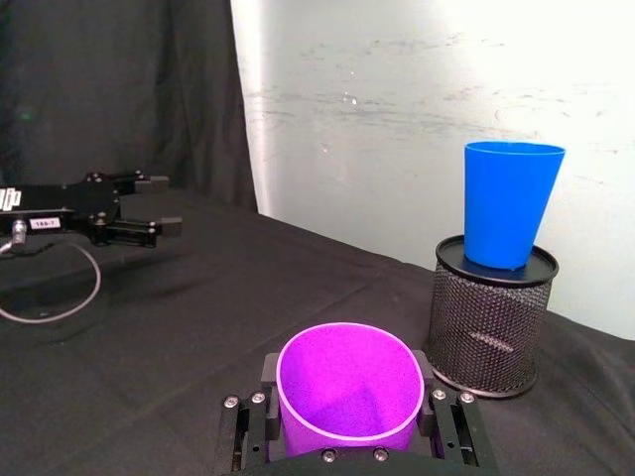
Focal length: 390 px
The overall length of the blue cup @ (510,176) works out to 9.5 cm.
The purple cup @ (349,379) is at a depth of 16.7 cm.
